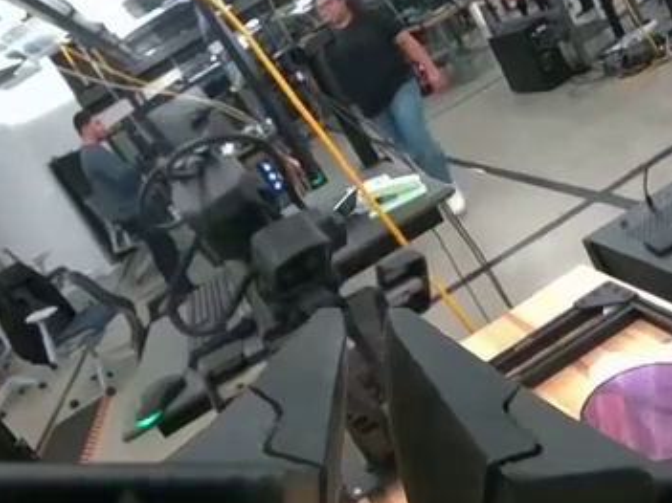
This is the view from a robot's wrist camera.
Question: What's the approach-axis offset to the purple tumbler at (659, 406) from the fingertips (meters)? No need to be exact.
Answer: Still 0.27 m.

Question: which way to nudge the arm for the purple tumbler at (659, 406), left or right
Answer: Right for the purple tumbler at (659, 406).

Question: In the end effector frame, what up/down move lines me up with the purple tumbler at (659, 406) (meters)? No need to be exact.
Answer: That's 0.22 m down, gripper frame.

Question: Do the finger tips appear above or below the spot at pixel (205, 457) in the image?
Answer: The finger tips appear above the spot at pixel (205, 457) in the image.

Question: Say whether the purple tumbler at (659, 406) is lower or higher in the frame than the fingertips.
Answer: In the frame, the purple tumbler at (659, 406) appears lower than the fingertips.

